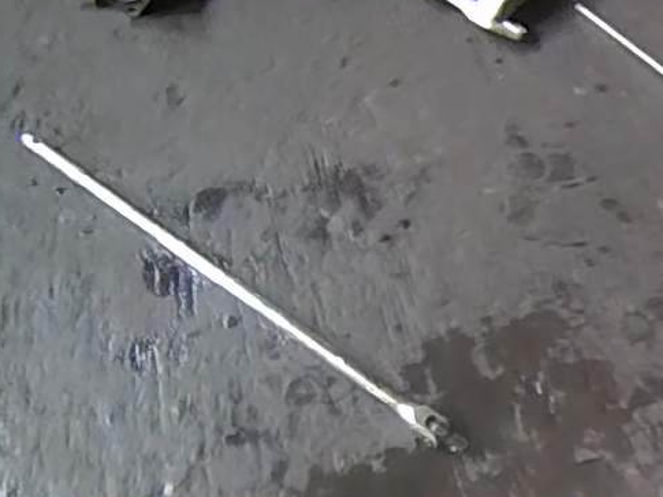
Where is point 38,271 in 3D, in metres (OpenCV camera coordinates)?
(-0.312, 0.024, 0.828)

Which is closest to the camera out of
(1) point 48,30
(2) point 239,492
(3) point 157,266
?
(2) point 239,492

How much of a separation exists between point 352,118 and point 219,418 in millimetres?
394

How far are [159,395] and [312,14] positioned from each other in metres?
0.535

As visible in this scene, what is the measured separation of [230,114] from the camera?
3.081ft

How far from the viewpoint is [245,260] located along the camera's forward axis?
0.821 meters

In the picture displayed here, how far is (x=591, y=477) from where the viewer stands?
0.703 metres

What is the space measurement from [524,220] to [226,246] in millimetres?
320

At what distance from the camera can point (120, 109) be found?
94.0 centimetres

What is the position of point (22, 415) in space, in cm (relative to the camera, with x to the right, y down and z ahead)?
(-29.6, 16.0, 74.2)

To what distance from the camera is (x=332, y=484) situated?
70.3 cm

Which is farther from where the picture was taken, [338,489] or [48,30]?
[48,30]

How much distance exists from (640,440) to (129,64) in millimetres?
724

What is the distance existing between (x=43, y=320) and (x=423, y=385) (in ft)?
1.273

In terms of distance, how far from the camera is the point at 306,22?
3.282ft

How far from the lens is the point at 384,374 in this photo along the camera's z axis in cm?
75.2

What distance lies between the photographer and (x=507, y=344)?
773 millimetres

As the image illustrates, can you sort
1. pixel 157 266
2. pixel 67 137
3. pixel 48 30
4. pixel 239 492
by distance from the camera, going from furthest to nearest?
1. pixel 48 30
2. pixel 67 137
3. pixel 157 266
4. pixel 239 492

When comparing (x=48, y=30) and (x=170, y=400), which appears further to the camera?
(x=48, y=30)

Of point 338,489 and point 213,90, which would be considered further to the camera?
point 213,90

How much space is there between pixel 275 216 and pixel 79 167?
9.21 inches

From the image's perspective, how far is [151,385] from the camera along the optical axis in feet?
2.460

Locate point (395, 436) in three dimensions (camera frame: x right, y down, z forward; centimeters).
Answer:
(6.0, 17.4, 72.3)
